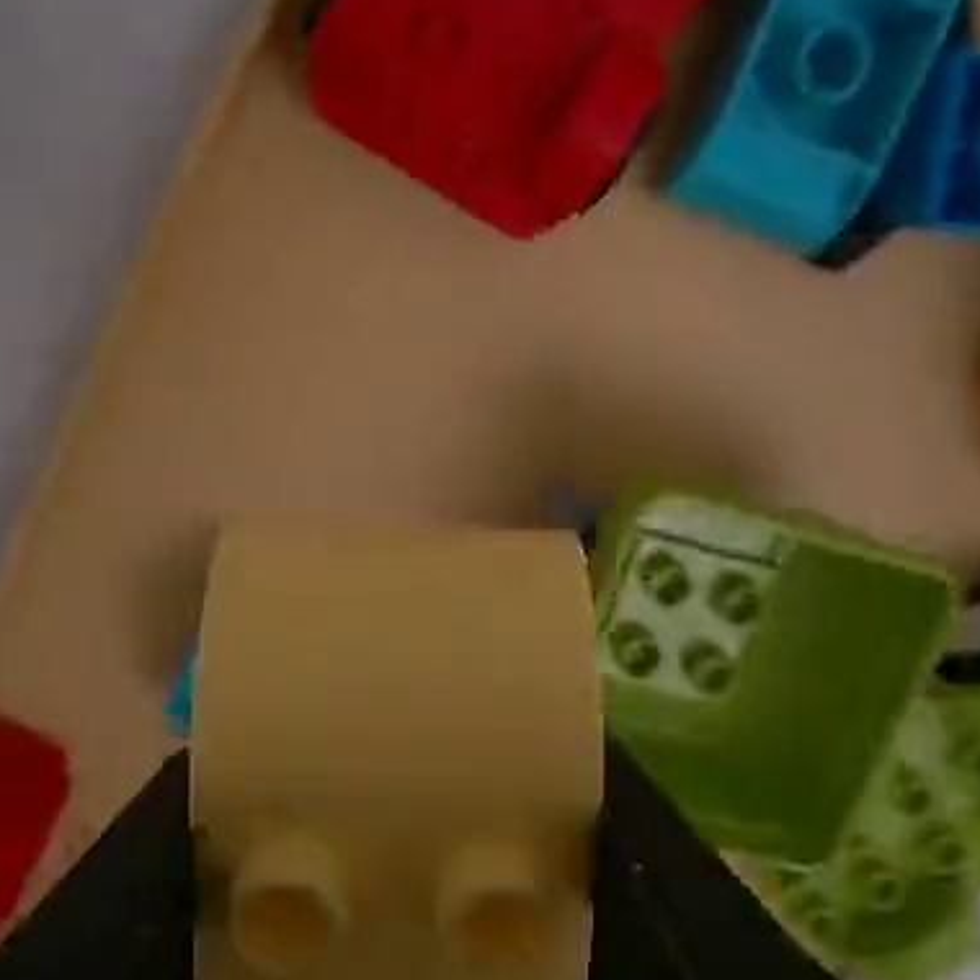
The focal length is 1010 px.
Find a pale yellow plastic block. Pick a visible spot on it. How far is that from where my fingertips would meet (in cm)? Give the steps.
Where the fingertips would meet: pixel (396, 800), depth ≈ 9.5 cm
Pale yellow plastic block: pixel (401, 723), depth ≈ 8.1 cm
Forward = object depth − fingertip depth = 8.1 − 9.5 = -1.4 cm
Right of the fingertips ≈ 0.0 cm
Down from the fingertips ≈ -1.1 cm
Straight-line distance = √(forward² + right² + down²) = √((-1.4)² + 0.0² + (-1.1)²) = 1.8 cm
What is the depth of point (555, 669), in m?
0.084
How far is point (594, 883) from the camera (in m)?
0.080
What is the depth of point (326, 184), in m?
0.200
